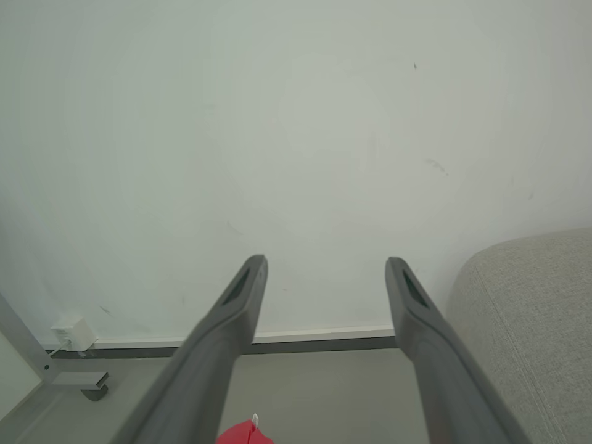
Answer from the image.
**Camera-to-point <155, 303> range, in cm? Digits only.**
79.7

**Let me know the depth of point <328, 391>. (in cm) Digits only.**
63.2

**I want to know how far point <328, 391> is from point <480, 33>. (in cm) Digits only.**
70.5

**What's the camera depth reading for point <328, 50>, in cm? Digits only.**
46.6

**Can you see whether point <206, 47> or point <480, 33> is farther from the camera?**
point <206, 47>

